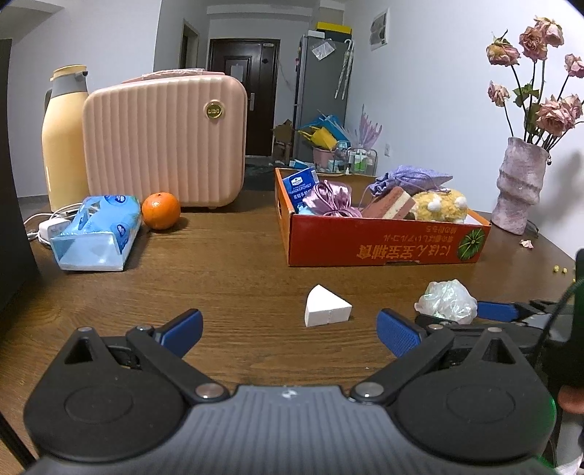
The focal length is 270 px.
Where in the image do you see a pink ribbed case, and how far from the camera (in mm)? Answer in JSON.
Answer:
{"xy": [164, 139], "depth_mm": 391}

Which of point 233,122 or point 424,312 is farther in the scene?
point 233,122

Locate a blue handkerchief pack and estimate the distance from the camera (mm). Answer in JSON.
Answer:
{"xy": [300, 186], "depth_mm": 437}

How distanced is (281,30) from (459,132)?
4.05m

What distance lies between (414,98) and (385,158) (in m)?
0.54

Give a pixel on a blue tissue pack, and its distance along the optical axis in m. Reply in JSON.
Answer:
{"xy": [98, 234], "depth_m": 0.264}

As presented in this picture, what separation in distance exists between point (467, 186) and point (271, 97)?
13.206ft

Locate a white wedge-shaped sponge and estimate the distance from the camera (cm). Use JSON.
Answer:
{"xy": [326, 309], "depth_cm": 24.6}

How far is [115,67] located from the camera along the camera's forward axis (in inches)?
72.21

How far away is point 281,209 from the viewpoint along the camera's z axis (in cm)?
41.9

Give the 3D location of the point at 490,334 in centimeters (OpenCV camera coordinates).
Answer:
(7.6, 3.4, 8.0)

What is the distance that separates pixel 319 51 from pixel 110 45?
2221 millimetres

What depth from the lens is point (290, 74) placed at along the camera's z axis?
3989mm

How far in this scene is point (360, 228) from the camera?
320mm

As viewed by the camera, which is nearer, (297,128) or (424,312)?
(424,312)

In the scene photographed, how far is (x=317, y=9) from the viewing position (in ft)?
8.89

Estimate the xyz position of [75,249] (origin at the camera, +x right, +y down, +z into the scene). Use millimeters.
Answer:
(-267, 6, 262)

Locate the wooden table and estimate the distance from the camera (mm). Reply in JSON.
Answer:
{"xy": [226, 277], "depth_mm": 310}

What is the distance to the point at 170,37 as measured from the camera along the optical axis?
208.4cm

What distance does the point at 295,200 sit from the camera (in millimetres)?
451

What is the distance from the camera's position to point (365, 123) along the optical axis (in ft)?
7.31
